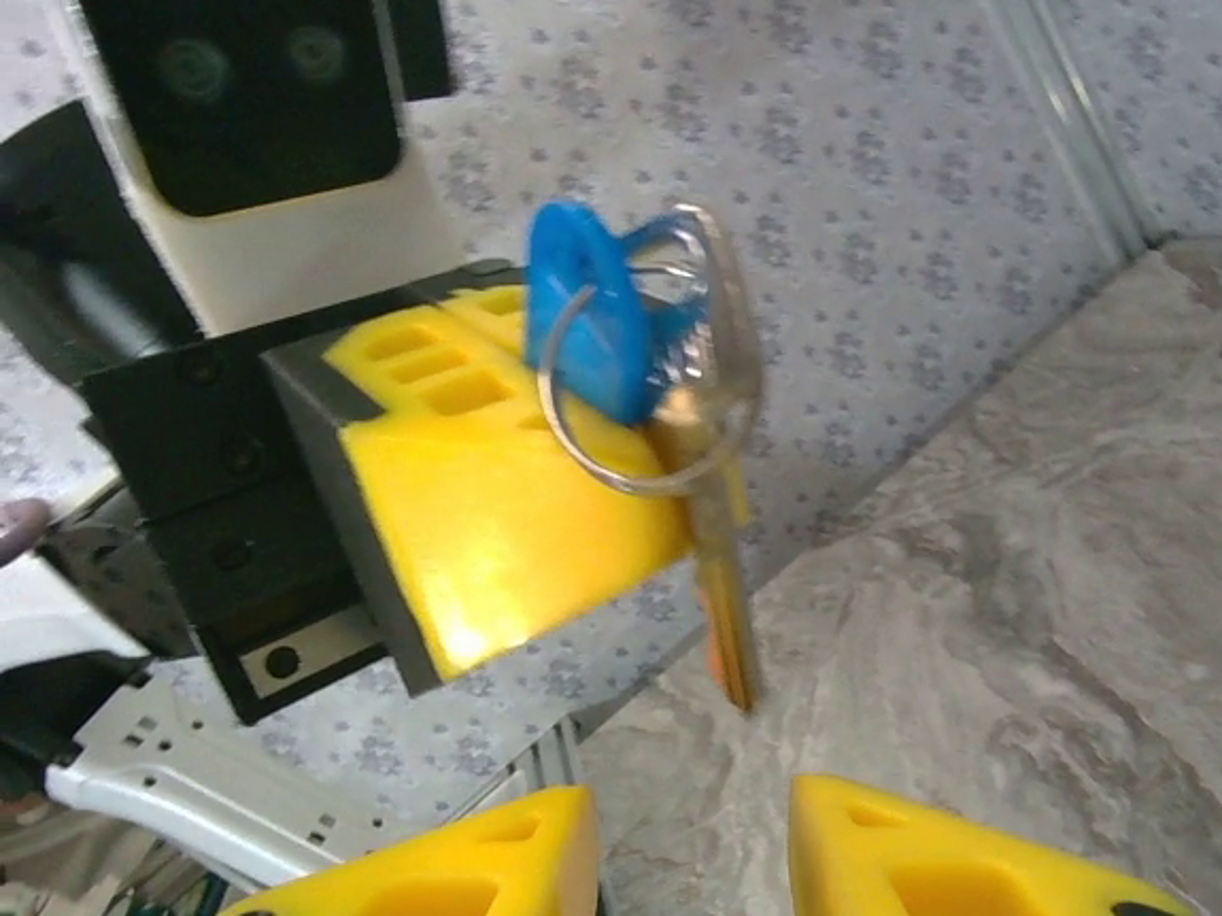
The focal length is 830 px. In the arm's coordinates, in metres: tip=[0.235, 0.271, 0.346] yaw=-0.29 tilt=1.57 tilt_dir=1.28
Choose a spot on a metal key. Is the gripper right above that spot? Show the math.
Metal key: pixel (725, 568)
Where the gripper would land: below the image
Gap right in the image ≈ 0.018 m
Gap up in the image ≈ 0.014 m
Image right, in the arm's axes = (cos(yaw), sin(yaw)) = (cos(-0.29), sin(-0.29)) = (0.958, -0.286)
Image up, in the arm's axes = (-sin(yaw), cos(yaw)) = (0.286, 0.958)
Move = gap right × image right + gap up × image up = 0.018 × (0.958, -0.286) + 0.014 × (0.286, 0.958) = (0.021, 0.008) m
New position = tip + move = (0.235, 0.271) + (0.021, 0.008) = (0.256, 0.279) m
Distance to move = √(0.021² + 0.008²) = 0.022 m
Lined up (within 0.02 m)? 0.022 ≥ 0.02, so no
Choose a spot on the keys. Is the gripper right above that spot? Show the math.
Keys: pixel (585, 330)
Where the gripper would land: below the image
Gap right in the image ≈ 0.020 m
Gap up in the image ≈ 0.022 m
Image right, in the arm's axes = (cos(yaw), sin(yaw)) = (cos(-0.29), sin(-0.29)) = (0.958, -0.286)
Image up, in the arm's axes = (-sin(yaw), cos(yaw)) = (0.286, 0.958)
Move = gap right × image right + gap up × image up = 0.020 × (0.958, -0.286) + 0.022 × (0.286, 0.958) = (0.025, 0.015) m
New position = tip + move = (0.235, 0.271) + (0.025, 0.015) = (0.260, 0.286) m
Distance to move = √(0.025² + 0.015²) = 0.029 m
Lined up (within 0.02 m)? 0.029 ≥ 0.02, so no
